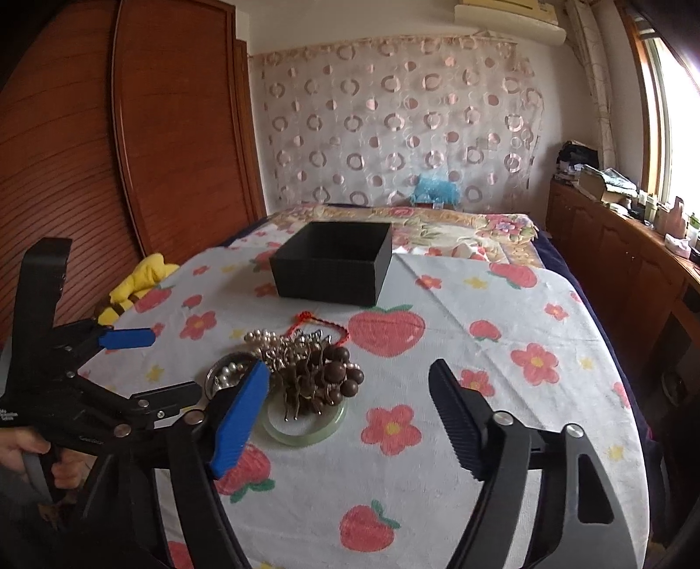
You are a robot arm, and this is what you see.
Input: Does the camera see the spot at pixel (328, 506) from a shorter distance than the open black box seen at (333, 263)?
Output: Yes
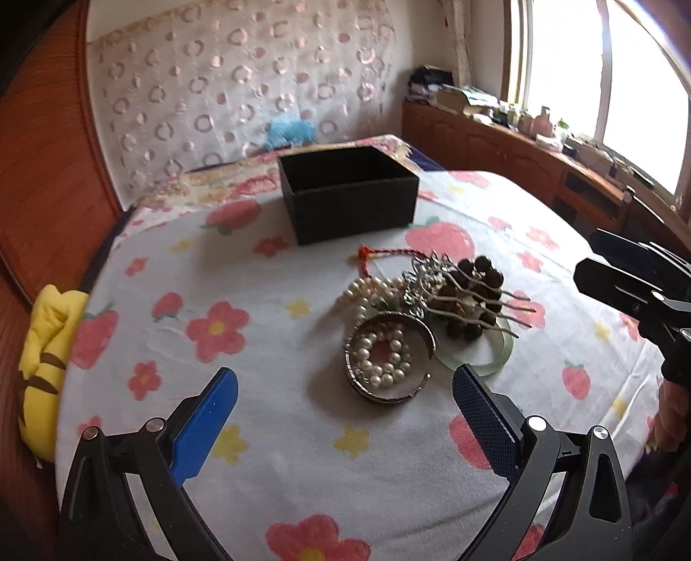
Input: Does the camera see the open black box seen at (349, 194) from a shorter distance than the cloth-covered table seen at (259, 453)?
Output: No
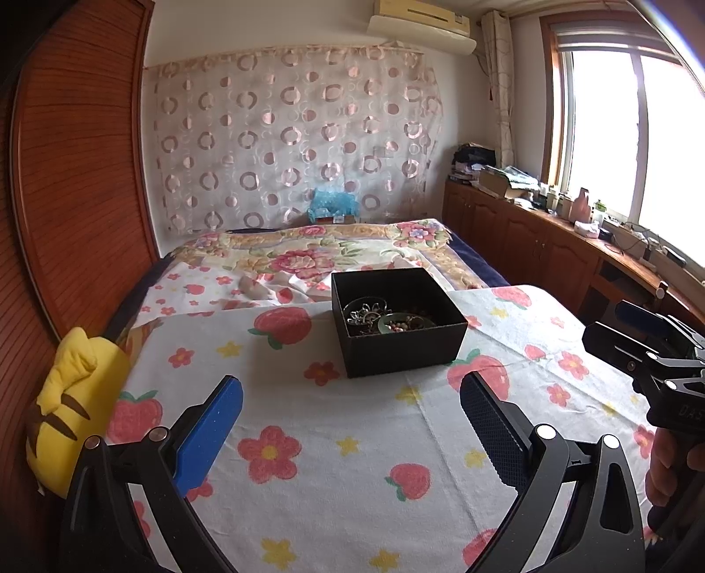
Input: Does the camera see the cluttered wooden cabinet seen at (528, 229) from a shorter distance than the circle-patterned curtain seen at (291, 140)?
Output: Yes
